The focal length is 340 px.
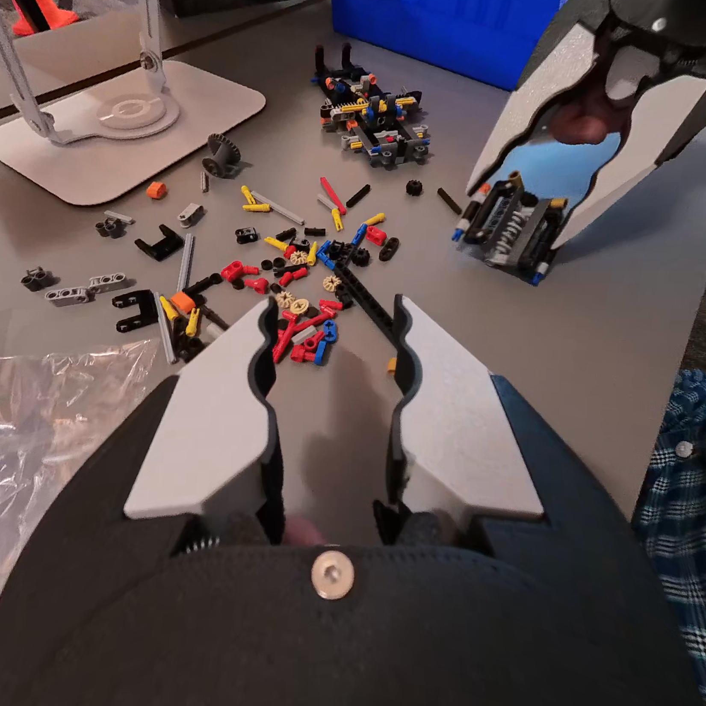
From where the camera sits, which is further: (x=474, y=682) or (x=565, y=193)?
(x=565, y=193)

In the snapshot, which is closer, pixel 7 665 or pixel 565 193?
pixel 7 665

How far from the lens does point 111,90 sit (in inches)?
13.11

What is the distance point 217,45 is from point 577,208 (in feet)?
1.564

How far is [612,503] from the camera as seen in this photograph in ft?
0.217

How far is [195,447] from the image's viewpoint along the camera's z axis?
72 millimetres

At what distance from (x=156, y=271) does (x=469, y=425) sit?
233mm

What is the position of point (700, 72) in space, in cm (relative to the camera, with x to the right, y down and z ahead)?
(17.9, -14.7, 18.1)

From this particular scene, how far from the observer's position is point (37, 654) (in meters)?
0.045

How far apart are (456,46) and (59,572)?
1.746ft

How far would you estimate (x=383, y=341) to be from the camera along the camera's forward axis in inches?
8.53

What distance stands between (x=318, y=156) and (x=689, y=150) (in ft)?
1.197

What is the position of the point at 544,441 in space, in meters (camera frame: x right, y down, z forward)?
(0.041, 0.018, 0.077)

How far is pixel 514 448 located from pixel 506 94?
18.24 inches

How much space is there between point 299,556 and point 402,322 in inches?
3.26

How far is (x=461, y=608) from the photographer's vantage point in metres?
0.049

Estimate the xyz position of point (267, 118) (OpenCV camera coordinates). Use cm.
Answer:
(-8.8, -24.1, 33.3)

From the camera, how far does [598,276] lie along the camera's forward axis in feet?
0.840

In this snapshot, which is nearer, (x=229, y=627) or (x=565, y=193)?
(x=229, y=627)

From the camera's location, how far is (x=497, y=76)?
0.383 m

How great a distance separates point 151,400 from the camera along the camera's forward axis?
0.082m
